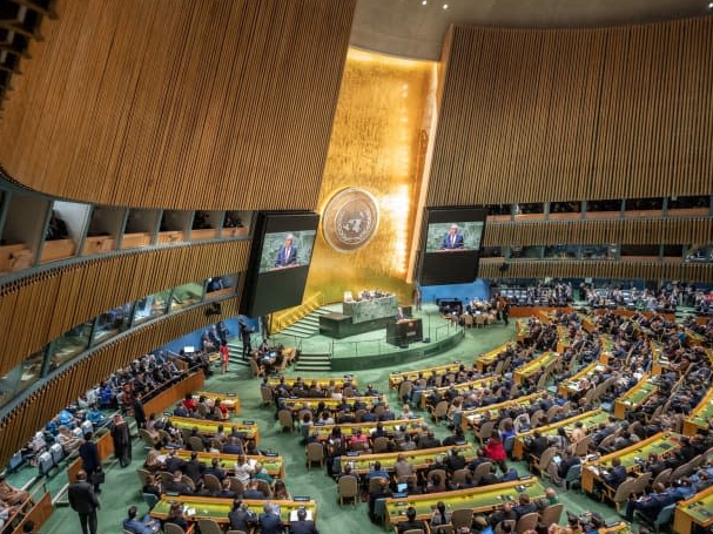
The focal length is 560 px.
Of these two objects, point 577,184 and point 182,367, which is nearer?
point 182,367

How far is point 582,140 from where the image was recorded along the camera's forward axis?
20.4 metres

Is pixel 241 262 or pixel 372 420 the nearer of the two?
pixel 372 420

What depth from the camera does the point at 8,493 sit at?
8.83 metres

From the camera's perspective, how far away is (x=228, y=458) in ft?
33.7

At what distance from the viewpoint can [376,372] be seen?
61.4 ft

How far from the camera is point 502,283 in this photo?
29383 millimetres

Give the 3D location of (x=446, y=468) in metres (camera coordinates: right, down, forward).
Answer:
(1.61, 3.59, 9.76)

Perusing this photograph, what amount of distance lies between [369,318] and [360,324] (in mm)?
521

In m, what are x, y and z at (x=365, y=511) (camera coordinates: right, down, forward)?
(0.17, 4.30, 9.70)

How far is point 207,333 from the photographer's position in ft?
64.6

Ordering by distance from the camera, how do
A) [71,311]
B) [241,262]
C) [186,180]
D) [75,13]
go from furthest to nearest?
[241,262] > [186,180] > [71,311] > [75,13]

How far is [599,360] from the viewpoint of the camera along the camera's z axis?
17.1 meters

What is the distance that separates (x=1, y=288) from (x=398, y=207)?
57.1 ft

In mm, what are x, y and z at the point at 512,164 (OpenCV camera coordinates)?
(5877, -3832, 20879)

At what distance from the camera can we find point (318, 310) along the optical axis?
21993 mm

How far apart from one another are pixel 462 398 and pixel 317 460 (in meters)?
4.27

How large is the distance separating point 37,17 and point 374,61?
63.6 feet

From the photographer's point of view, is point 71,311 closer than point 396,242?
Yes

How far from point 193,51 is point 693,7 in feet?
57.3

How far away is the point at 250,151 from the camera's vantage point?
13.1m

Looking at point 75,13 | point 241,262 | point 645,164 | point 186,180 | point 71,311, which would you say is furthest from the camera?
point 645,164

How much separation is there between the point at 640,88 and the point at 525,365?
10.8 m
